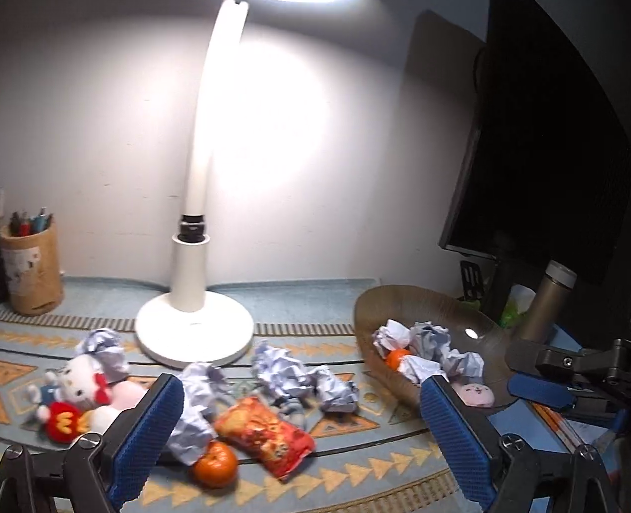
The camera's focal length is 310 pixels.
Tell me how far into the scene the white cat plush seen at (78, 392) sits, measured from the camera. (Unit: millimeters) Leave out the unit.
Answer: 195
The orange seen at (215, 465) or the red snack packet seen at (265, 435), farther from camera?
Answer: red snack packet
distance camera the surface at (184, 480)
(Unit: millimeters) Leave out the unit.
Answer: 186
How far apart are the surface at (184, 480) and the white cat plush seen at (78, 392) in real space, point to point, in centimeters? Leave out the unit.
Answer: 12.6
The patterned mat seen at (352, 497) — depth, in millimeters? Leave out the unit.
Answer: 207
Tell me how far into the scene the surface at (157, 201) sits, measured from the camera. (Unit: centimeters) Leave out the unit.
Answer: 39.0
